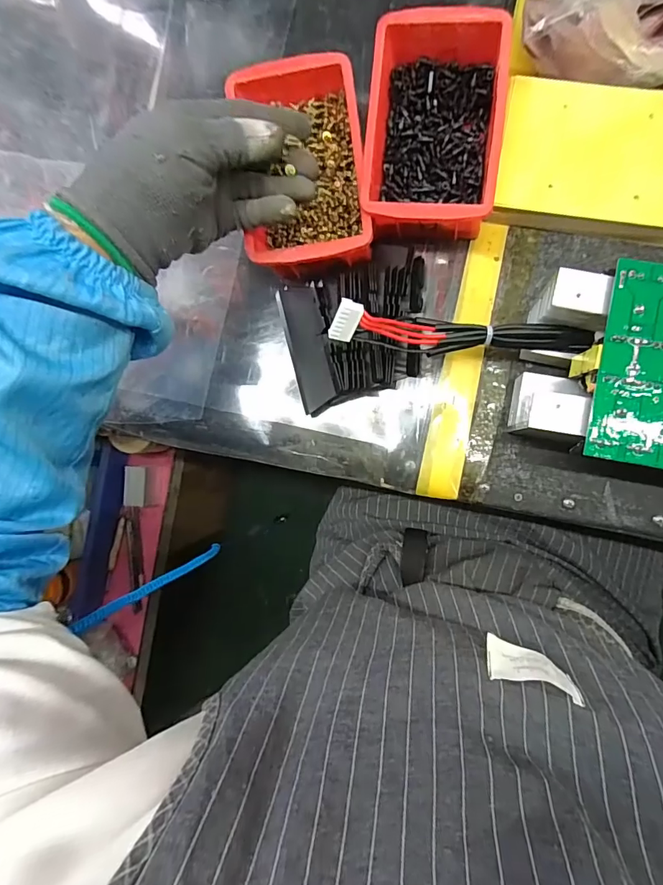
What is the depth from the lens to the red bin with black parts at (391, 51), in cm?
33.3
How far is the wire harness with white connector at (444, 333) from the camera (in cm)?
30.1
